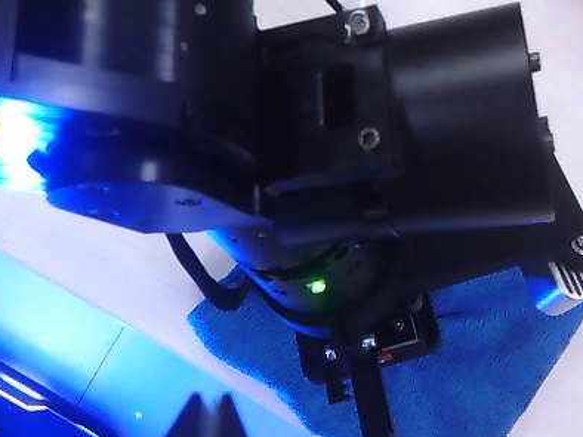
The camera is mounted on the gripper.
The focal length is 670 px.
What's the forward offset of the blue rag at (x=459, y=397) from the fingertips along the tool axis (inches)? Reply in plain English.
The fingertips would come level with the blue rag at (x=459, y=397) after a forward move of 6.1 inches.
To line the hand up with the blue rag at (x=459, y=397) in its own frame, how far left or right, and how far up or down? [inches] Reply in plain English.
Aligning the claw with the blue rag at (x=459, y=397) in the gripper's own frame takes 3.8 inches to the right and 7.8 inches down.
